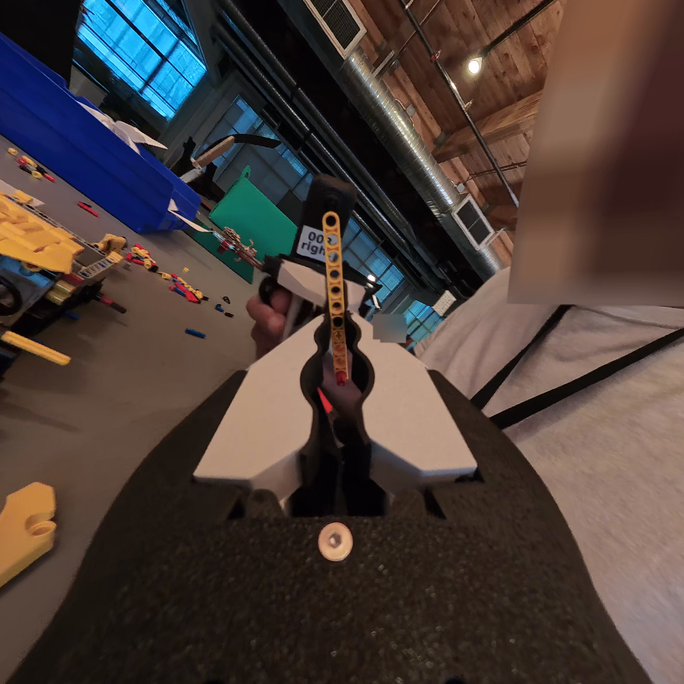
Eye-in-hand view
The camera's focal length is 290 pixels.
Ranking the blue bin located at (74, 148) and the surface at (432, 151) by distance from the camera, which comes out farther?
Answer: The surface at (432, 151).
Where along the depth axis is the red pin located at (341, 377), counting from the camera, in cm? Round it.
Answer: 15 cm.
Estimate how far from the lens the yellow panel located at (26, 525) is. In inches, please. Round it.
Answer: 4 in.
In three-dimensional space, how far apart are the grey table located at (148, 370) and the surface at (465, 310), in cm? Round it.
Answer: 37 cm.
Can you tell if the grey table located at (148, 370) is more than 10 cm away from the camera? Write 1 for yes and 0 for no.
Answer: 1
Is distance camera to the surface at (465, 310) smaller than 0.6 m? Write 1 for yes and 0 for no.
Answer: 1
